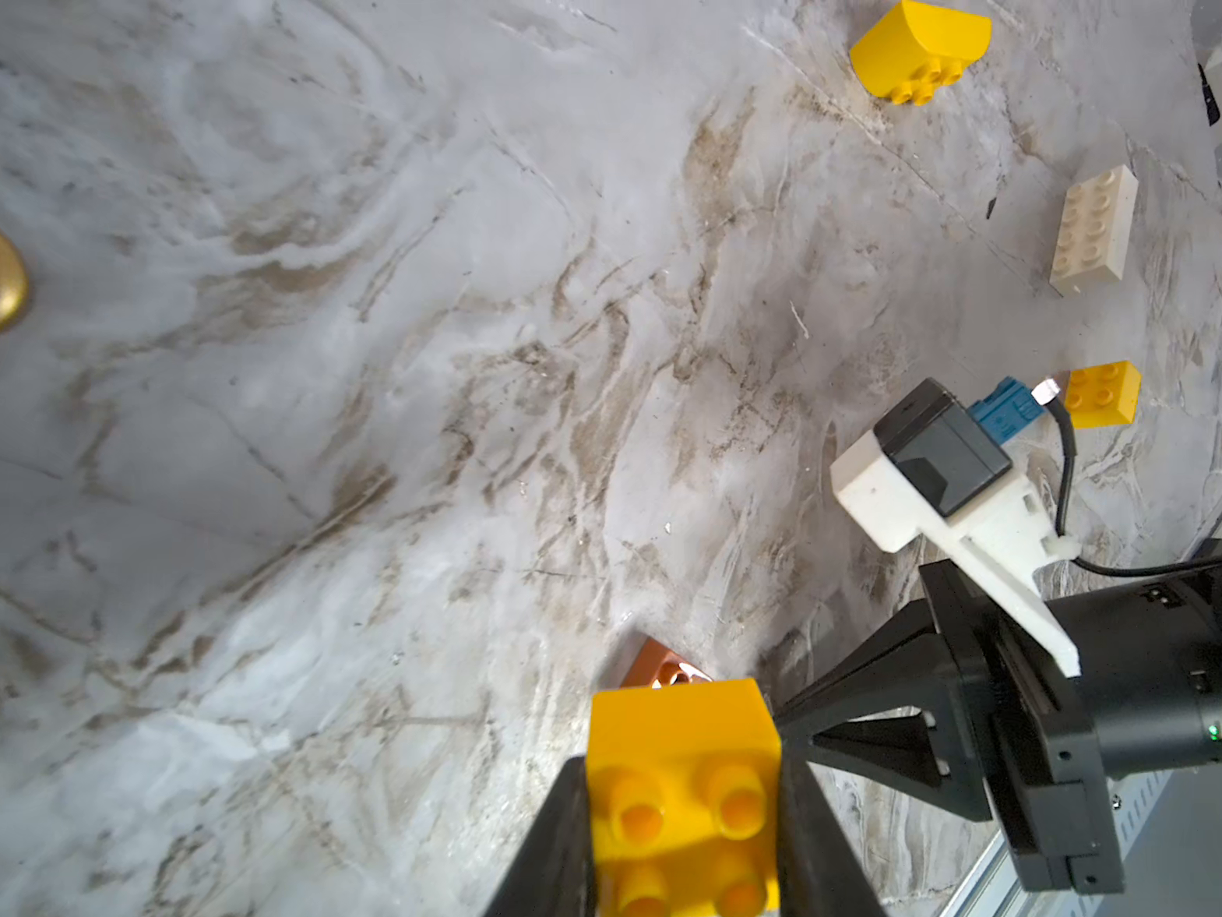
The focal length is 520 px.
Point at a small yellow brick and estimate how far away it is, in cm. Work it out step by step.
Position in the image: (1103, 387)
Endpoints: (1099, 366), (1107, 424)
Span in pixels = sqrt((1107 - 1099)^2 + (424 - 366)^2) = 59 px
Real span: about 3.5 cm
Depth = focal length * real span / span in pixels = 520 * 3.5 / 59 = 30.8 cm
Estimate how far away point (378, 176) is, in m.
0.166
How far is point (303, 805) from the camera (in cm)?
15.9
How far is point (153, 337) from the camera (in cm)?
14.2
